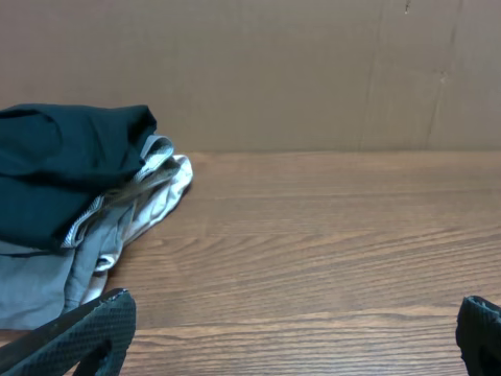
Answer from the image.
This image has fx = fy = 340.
Which side of the fingers is the black cloth near (54,155) on, and how far over in inches?
Answer:
left by 8.1 in
How far in front of the end effector tip, along its axis, is the black cloth near (54,155) in inches?
Answer:
7.7 in
